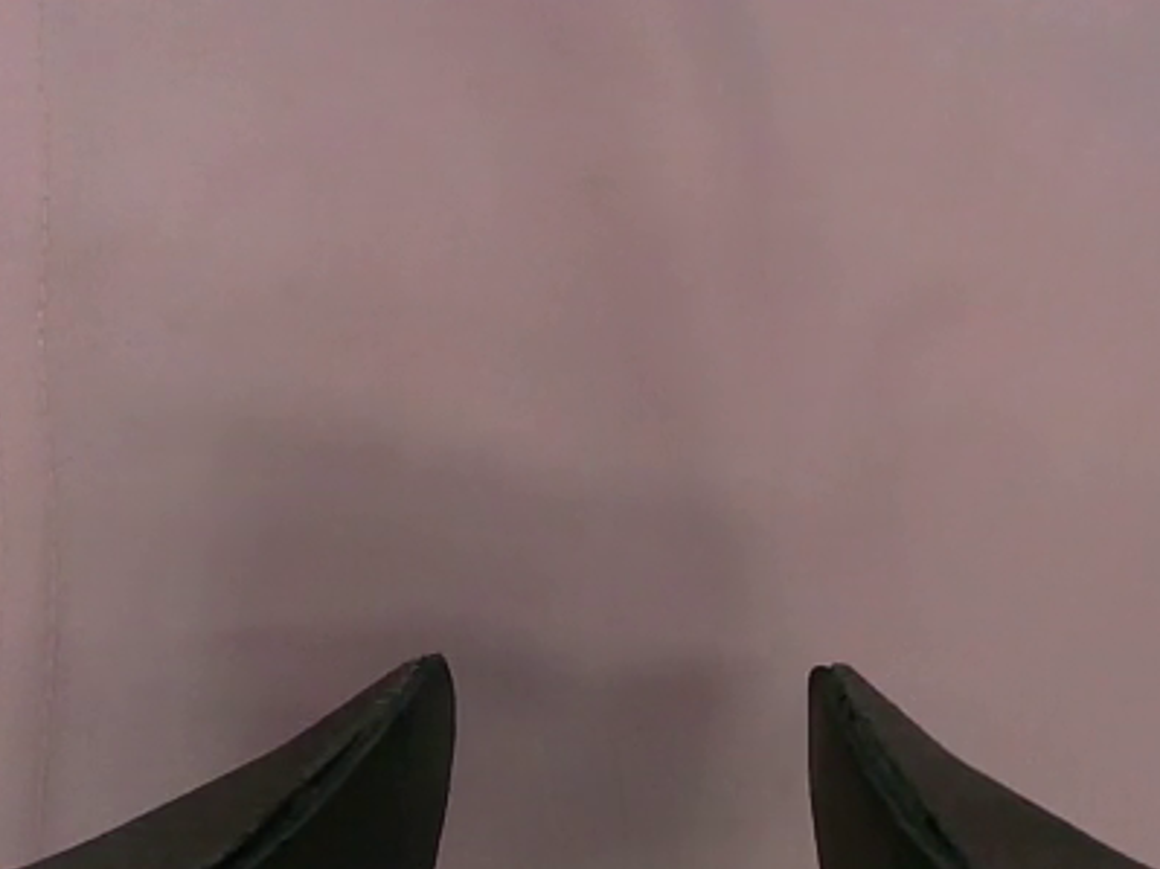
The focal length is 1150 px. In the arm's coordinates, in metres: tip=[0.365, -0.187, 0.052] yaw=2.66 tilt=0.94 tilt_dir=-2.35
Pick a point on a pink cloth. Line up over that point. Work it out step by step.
Pink cloth: pixel (1021, 277)
Where the gripper would land: (564, 657)
Offset right in the picture ≈ 0.083 m
Offset up in the picture ≈ 0.067 m
Picture right, in the arm's axes = (cos(yaw), sin(yaw)) = (cos(2.66), sin(2.66)) = (-0.886, 0.463)
Picture up, in the arm's axes = (-sin(yaw), cos(yaw)) = (-0.463, -0.886)
Move = offset right × picture right + offset up × picture up = 0.083 × (-0.886, 0.463) + 0.067 × (-0.463, -0.886) = (-0.105, -0.021) m
Goal = tip + move = (0.365, -0.187) + (-0.105, -0.021) = (0.260, -0.208) m
Distance to move = √((-0.105)² + (-0.021)²) = 0.107 m
Lined up before moving (within 0.02 m)? 0.107 ≥ 0.02, so no
